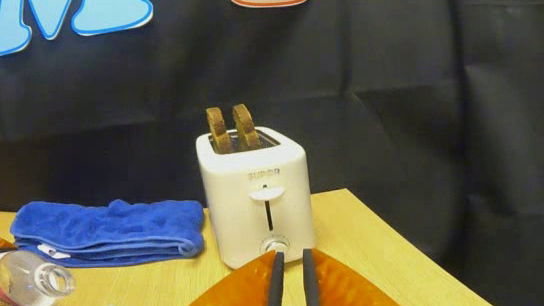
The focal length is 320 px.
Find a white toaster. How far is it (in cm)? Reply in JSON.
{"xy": [254, 177], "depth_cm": 33.0}
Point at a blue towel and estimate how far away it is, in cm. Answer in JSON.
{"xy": [116, 235], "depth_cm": 37.5}
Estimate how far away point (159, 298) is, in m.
0.284
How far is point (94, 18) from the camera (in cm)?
44.1
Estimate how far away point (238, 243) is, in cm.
33.7
